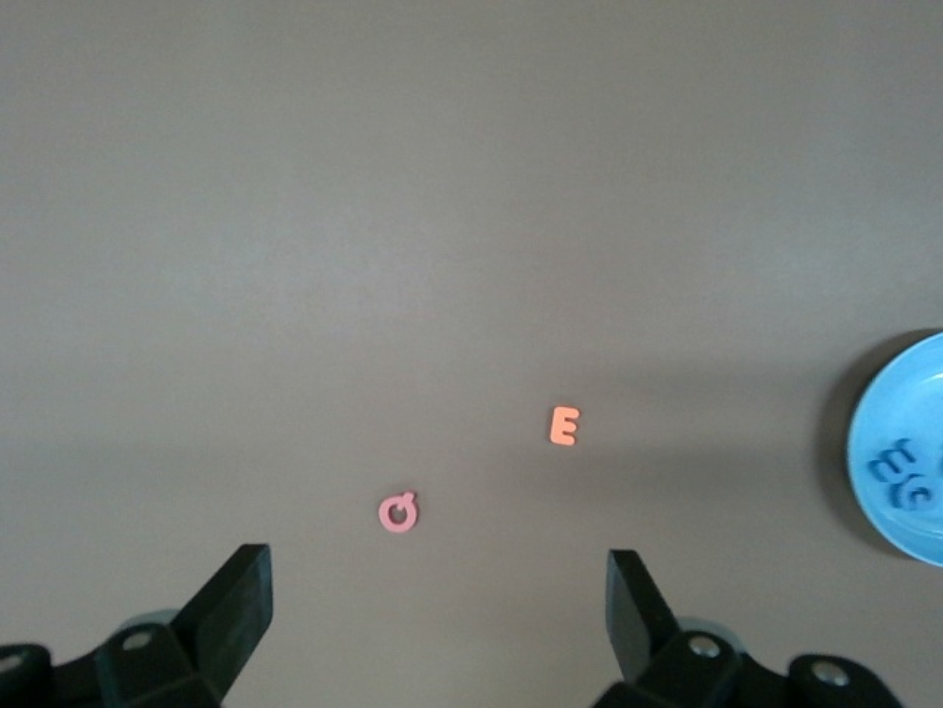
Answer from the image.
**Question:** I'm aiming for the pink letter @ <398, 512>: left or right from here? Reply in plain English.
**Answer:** To center on the pink letter @ <398, 512>, the arm must translate left.

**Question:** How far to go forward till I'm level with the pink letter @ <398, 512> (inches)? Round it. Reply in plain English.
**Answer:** Measured along the approach axis, the fingertips are short of the pink letter @ <398, 512> by 13 inches.

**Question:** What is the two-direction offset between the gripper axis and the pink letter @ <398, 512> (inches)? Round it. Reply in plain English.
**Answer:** In the end effector's frame, pointing the fingers straight at the pink letter @ <398, 512> calls for a shift of 2 inches left and 4 inches down.

